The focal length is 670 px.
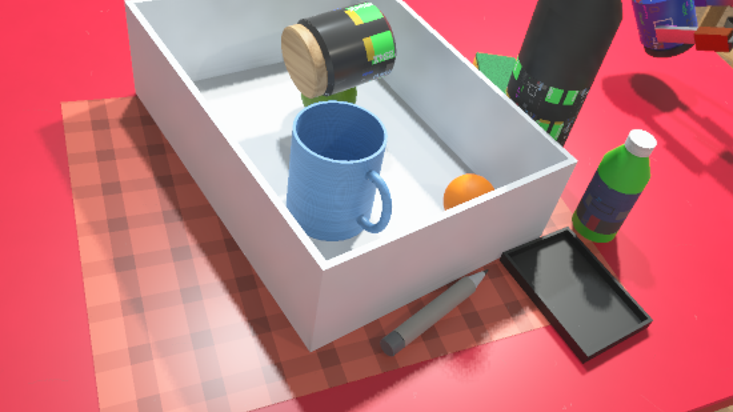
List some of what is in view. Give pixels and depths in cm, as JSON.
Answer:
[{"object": "bottle", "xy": [615, 188], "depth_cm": 70.1}, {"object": "tray", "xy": [576, 292], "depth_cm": 70.0}, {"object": "marker", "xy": [431, 314], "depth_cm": 63.8}, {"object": "jar", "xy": [663, 8], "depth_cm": 90.6}]

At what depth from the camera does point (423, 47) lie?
0.814m

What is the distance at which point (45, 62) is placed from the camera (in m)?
0.838

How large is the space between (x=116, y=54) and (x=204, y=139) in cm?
28.0

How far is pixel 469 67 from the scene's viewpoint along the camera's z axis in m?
0.753

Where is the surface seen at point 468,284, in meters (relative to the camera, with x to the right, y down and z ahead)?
(0.103, 0.079, 0.668)

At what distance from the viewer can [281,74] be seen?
884 mm

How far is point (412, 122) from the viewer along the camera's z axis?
0.857 meters

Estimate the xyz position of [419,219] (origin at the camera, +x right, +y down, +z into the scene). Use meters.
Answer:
(0.059, 0.015, 0.742)

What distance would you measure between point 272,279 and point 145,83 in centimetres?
28.9

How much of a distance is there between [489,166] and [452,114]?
8.1cm

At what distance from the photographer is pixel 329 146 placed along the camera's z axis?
724 millimetres

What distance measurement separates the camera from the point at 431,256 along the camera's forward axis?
622 mm

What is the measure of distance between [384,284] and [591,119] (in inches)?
18.99

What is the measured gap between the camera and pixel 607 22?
635 mm
